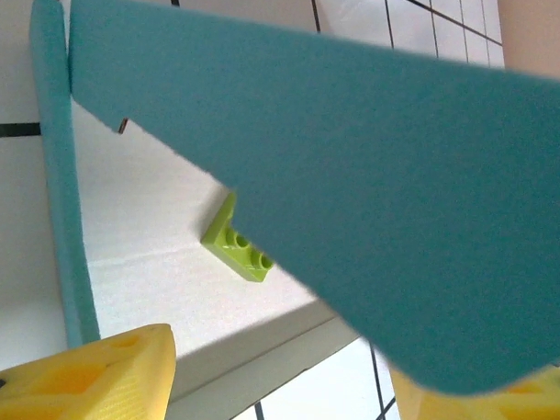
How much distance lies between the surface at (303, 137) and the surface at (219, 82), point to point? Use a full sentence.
Going straight from the surface at (303, 137) to the surface at (219, 82) covers 1.9 cm.
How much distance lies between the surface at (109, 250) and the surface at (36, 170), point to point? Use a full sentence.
Going straight from the surface at (109, 250) to the surface at (36, 170) covers 3.4 cm.
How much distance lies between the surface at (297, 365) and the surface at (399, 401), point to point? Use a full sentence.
Going straight from the surface at (297, 365) to the surface at (399, 401) covers 10.7 cm.
